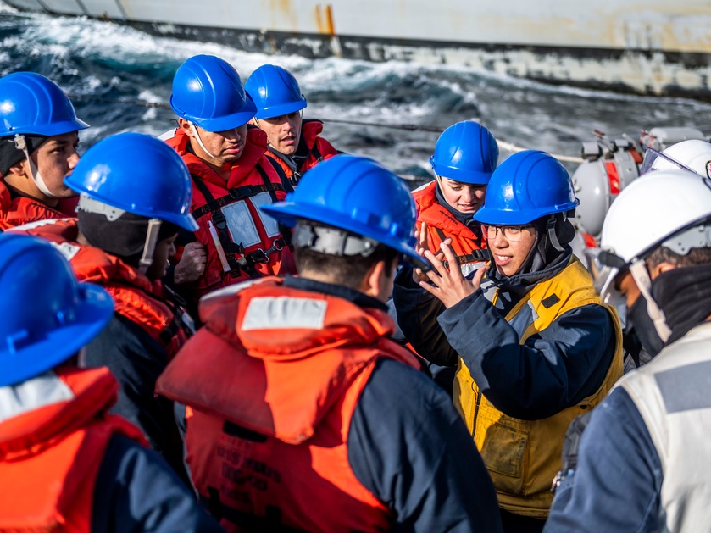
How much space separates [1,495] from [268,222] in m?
2.66

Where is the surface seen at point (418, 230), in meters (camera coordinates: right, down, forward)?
(0.38, -0.21, 4.36)

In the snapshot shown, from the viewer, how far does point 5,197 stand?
3562mm

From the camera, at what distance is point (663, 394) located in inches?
67.1

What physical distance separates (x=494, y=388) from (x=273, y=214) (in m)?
0.95

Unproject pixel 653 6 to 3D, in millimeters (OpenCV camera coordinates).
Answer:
(7630, -6656, 18381)

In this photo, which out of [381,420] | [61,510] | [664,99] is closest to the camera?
[61,510]

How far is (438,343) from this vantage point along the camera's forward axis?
10.8 feet

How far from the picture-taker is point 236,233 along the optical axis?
3967 mm

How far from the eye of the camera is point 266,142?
436cm

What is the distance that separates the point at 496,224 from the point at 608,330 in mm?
721

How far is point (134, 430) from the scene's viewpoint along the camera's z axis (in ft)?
5.49

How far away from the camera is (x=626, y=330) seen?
2034 mm

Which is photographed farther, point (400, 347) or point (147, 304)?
point (147, 304)

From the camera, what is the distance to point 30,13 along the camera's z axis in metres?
24.5

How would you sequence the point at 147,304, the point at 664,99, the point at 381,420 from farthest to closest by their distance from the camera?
the point at 664,99 → the point at 147,304 → the point at 381,420

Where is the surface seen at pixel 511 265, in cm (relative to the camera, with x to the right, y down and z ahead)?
(65, 0, 302)

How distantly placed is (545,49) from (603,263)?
1956cm

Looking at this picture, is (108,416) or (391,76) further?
(391,76)

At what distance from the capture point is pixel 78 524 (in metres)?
1.50

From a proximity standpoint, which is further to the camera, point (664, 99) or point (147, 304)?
point (664, 99)

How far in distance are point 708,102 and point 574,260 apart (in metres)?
18.5

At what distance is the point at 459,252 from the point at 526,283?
1.37m
